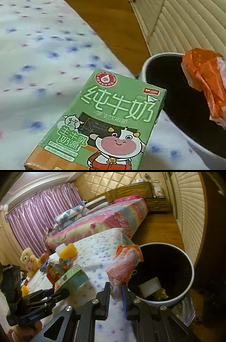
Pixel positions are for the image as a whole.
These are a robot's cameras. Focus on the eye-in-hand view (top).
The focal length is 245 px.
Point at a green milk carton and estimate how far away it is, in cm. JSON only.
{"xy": [99, 139], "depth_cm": 11.3}
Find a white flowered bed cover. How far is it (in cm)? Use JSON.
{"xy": [36, 34], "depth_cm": 27.1}
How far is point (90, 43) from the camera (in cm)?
27.3
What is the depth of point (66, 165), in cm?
10.3
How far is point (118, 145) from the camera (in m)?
0.111
